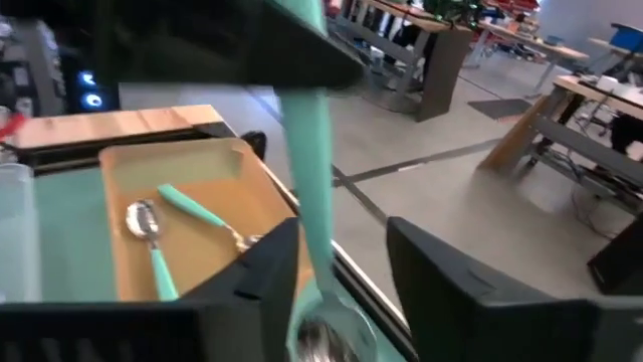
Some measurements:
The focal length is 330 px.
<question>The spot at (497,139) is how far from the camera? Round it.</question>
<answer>Roughly 320 cm.</answer>
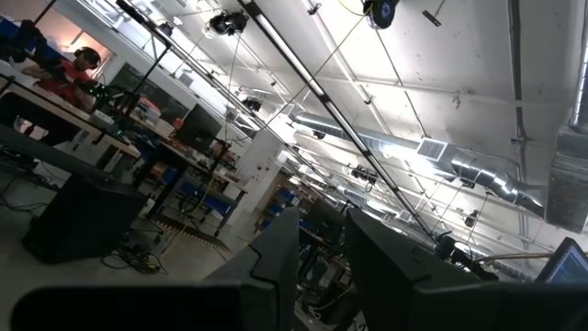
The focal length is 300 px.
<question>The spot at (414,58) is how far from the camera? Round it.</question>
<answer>Roughly 320 cm.</answer>
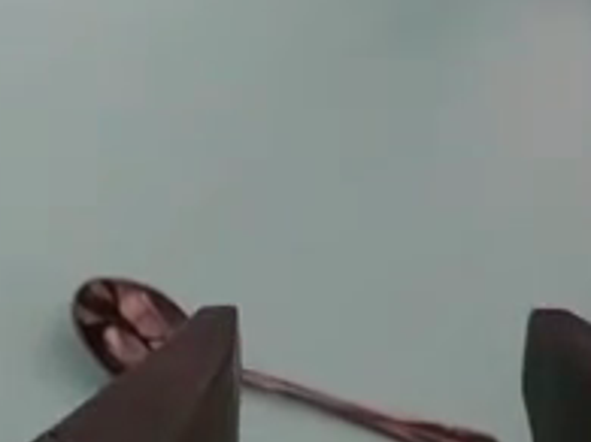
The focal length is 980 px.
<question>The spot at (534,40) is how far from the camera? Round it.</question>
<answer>Roughly 54 cm.</answer>
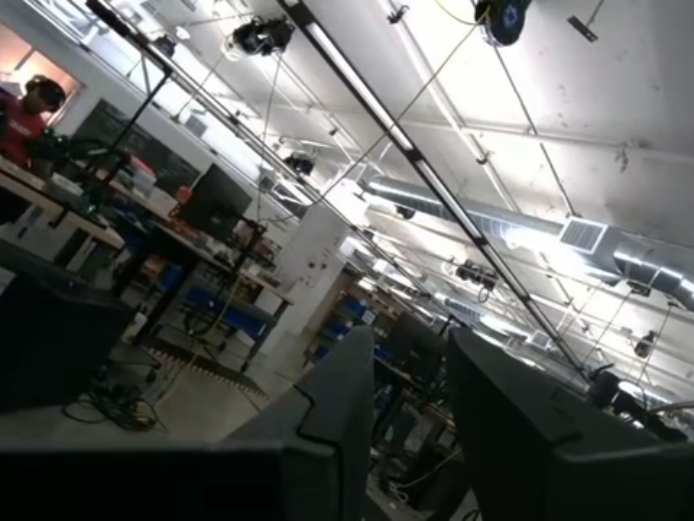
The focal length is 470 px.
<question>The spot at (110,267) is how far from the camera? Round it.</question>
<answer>Roughly 311 cm.</answer>
